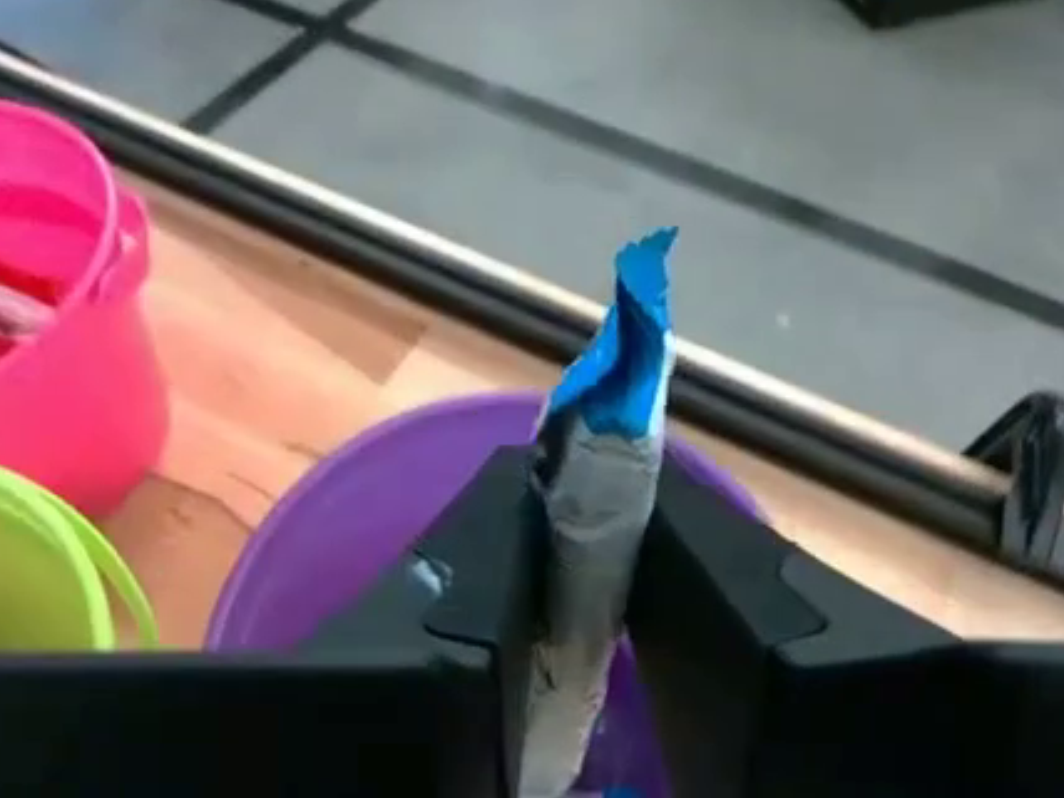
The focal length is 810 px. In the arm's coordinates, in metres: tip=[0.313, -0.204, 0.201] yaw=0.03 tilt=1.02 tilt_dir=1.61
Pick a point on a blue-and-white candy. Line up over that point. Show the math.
Blue-and-white candy: pixel (610, 446)
Spot straight below the gripper: (590, 489)
Gap right in the image ≈ 0.000 m
Gap up in the image ≈ -0.010 m, ignoring height (the point only appears above the landing spot because of the viewpoint)
Image right, in the arm's axes = (cos(yaw), sin(yaw)) = (cos(0.03), sin(0.03)) = (1.000, 0.030)
Image up, in the arm's axes = (-sin(yaw), cos(yaw)) = (-0.030, 1.000)
Move = gap right × image right + gap up × image up = 0.000 × (1.000, 0.030) + (-0.010) × (-0.030, 1.000) = (0.000, -0.010) m
New position = tip + move = (0.313, -0.204) + (0.000, -0.010) = (0.313, -0.214) m
Distance to move = √(0.000² + (-0.010)²) = 0.010 m
Lined up before the move (within 0.02 m)? 0.010 < 0.02, so yes
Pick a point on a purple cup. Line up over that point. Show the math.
Purple cup: pixel (344, 540)
Spot straight below the gripper: (590, 489)
Gap right in the image ≈ -0.060 m
Gap up in the image ≈ 0.046 m, ignoring height (the point only appears below the landing spot because of the viewpoint)
Image right, in the arm's axes = (cos(yaw), sin(yaw)) = (cos(0.03), sin(0.03)) = (1.000, 0.030)
Image up, in the arm's axes = (-sin(yaw), cos(yaw)) = (-0.030, 1.000)
Move = gap right × image right + gap up × image up = -0.060 × (1.000, 0.030) + 0.046 × (-0.030, 1.000) = (-0.061, 0.044) m
New position = tip + move = (0.313, -0.204) + (-0.061, 0.044) = (0.252, -0.160) m
Distance to move = √((-0.061)² + 0.044²) = 0.075 m
Lined up before the move (within 0.02 m)? 0.075 ≥ 0.02, so no
